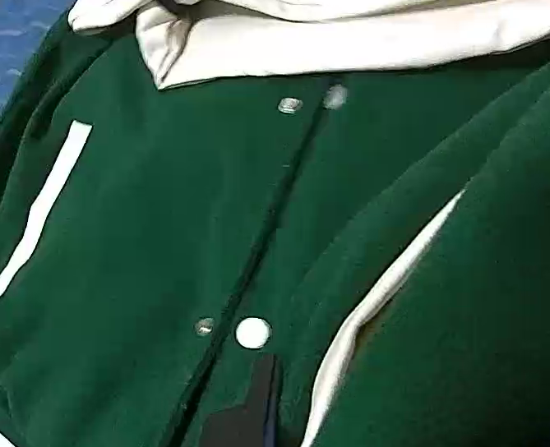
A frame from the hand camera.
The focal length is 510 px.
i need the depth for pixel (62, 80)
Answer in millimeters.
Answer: 364 mm.
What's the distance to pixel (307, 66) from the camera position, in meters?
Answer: 0.251 m.
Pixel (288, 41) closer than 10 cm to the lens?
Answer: Nope.
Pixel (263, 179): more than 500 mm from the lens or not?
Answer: Nope.
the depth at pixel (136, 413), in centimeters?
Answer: 23.3 cm.
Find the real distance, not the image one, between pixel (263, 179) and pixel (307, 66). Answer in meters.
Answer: 0.064 m.
